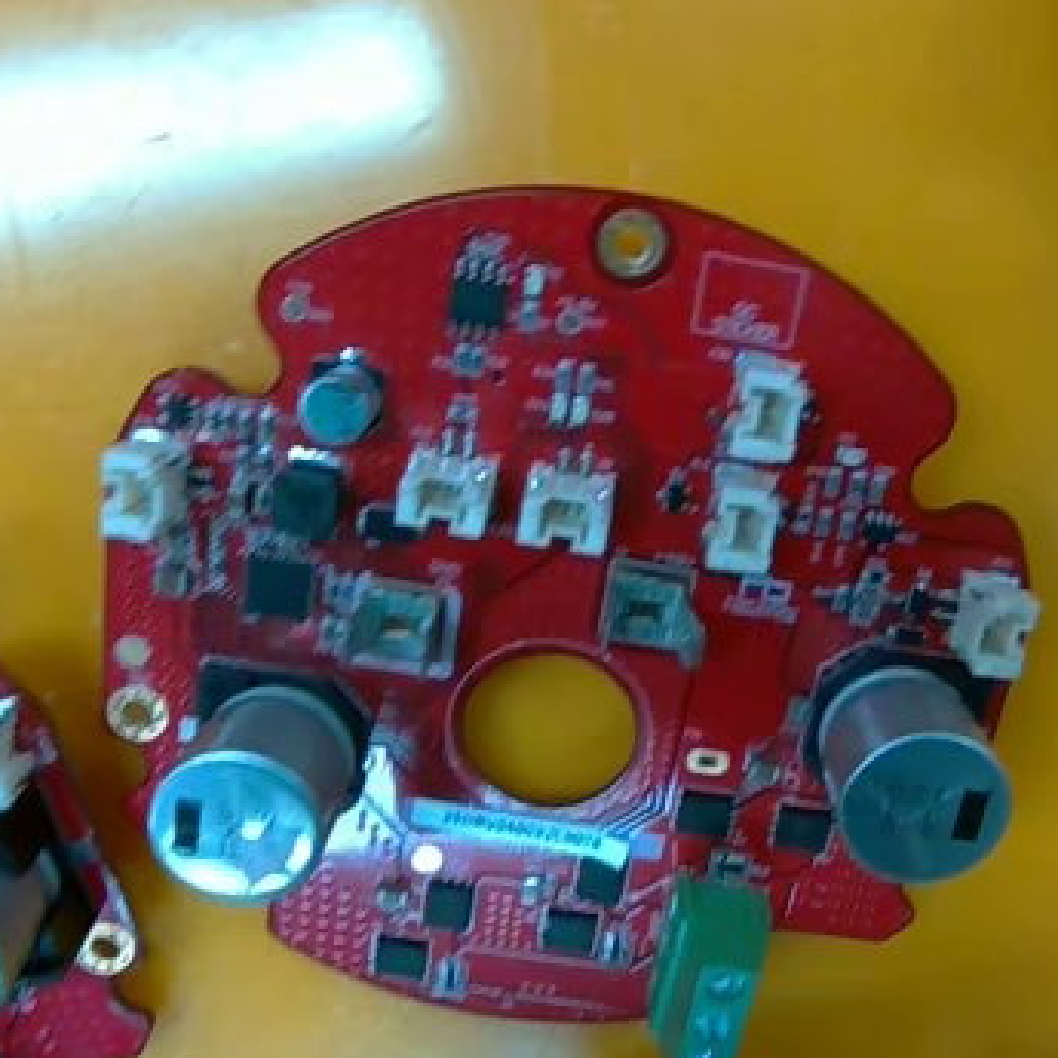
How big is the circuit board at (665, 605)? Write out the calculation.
True span: about 9.1 cm
Opposite edges: (105, 605), (1041, 605)
Apparent span = 1041 - 105 = 936 px
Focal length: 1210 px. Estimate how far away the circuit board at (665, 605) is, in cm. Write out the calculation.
Depth = focal length * true span / apparent span = 1210 * 9.1 / 936 = 11.8 cm
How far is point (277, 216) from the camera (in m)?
0.119
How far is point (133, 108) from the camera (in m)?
0.116
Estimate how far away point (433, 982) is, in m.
0.135
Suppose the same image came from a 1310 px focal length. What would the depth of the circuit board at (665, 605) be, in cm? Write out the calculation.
Depth = focal length * true span / apparent span = 1310 * 9.1 / 936 = 12.7 cm
